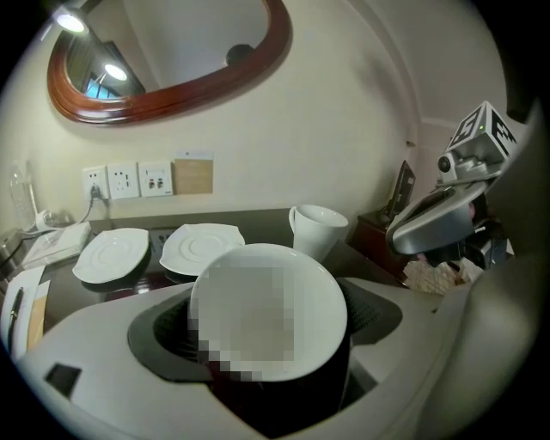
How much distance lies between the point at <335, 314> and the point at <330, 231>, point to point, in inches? 4.5 in.
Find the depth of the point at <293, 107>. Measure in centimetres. 35.7 cm.
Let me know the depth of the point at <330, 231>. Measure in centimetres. 16.6 cm.
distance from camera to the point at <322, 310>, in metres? 0.072 m.
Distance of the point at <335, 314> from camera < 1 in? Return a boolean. False
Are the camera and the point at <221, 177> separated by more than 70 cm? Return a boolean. False
